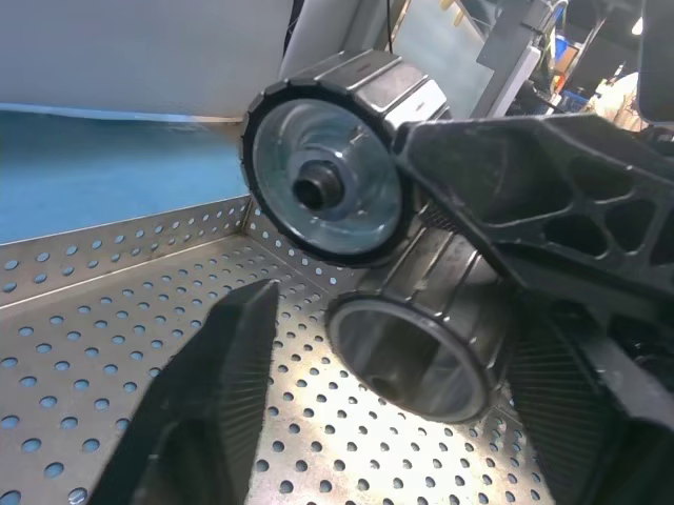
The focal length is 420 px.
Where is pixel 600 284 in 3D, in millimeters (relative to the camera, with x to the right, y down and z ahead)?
(45, 5, 69)

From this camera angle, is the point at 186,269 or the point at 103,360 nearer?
the point at 103,360

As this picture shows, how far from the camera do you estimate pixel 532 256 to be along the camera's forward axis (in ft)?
0.24

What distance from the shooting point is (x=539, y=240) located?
2.79 inches

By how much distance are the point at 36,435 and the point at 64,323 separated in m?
0.07

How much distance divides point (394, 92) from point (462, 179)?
0.03 m

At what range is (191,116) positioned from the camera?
0.60 metres

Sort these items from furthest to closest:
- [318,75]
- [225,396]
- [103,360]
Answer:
[103,360], [318,75], [225,396]

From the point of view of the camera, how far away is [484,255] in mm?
77

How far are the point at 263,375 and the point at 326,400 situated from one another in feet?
0.59

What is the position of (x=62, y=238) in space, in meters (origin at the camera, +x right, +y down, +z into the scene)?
(-0.153, -0.010, 0.226)

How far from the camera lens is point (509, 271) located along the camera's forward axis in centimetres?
7.5

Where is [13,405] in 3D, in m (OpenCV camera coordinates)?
(-0.143, 0.066, 0.179)

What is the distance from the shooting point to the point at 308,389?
25.4 cm

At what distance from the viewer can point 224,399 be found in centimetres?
6.4

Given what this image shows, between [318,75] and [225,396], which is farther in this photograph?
[318,75]

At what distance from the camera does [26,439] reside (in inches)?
6.69

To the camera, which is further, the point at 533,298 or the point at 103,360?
the point at 103,360

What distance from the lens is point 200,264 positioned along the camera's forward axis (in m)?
0.32

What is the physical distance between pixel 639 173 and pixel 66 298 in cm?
27.2

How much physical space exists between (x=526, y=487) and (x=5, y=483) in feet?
0.87

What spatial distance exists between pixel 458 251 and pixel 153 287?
0.24 meters

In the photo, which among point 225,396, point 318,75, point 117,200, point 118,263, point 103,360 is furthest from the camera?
point 117,200
